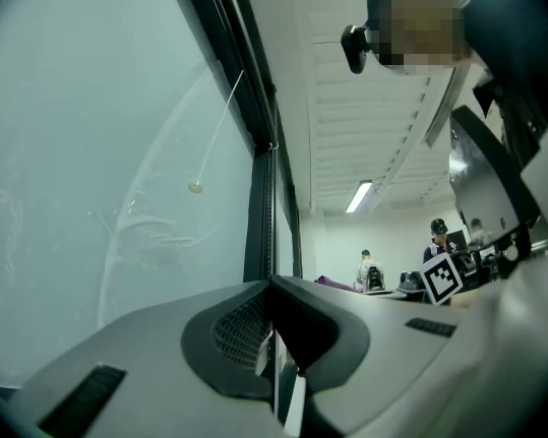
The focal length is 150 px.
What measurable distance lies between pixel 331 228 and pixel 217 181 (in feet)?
10.703

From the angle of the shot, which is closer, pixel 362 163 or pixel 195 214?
pixel 195 214

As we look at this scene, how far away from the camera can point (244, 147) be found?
0.530m

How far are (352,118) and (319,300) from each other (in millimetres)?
2022

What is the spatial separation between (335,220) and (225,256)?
332.5cm

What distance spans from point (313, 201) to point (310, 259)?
1.136 metres

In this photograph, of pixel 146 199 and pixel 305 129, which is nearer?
pixel 146 199

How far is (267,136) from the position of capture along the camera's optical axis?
1.991ft

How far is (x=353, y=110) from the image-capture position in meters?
1.352

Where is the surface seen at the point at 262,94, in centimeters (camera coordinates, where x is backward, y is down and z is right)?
(-44.2, -44.3, -3.7)

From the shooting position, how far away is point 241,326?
3.00 inches

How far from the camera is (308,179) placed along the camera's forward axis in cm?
233.4

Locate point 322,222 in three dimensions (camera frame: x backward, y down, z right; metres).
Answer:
(-3.264, 0.074, 1.060)

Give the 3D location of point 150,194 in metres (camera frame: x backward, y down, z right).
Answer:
(-0.171, -0.030, -0.166)

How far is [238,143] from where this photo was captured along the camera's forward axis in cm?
47.6

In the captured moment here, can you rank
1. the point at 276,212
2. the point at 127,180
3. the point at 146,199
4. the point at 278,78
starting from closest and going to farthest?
the point at 127,180, the point at 146,199, the point at 276,212, the point at 278,78

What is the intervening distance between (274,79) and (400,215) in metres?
4.015

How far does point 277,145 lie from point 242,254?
20.36 inches

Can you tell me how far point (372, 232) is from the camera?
3.162 metres

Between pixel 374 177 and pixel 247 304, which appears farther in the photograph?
pixel 374 177

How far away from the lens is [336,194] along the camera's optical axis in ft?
9.370

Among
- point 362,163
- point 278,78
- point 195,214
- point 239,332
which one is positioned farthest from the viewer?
point 362,163

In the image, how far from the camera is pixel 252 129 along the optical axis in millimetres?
571
